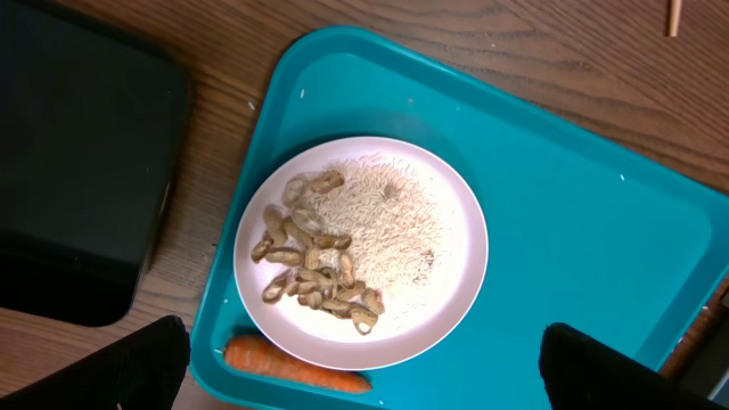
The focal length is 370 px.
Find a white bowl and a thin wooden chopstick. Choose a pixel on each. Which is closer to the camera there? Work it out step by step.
White bowl: at (330, 346), depth ≈ 29.8 cm
Thin wooden chopstick: at (674, 17), depth ≈ 26.7 cm
Compare the depths: 26.7 < 29.8
Closer to the camera: thin wooden chopstick
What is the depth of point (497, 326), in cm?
32.7
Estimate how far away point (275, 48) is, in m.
0.24
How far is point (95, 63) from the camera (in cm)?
23.1
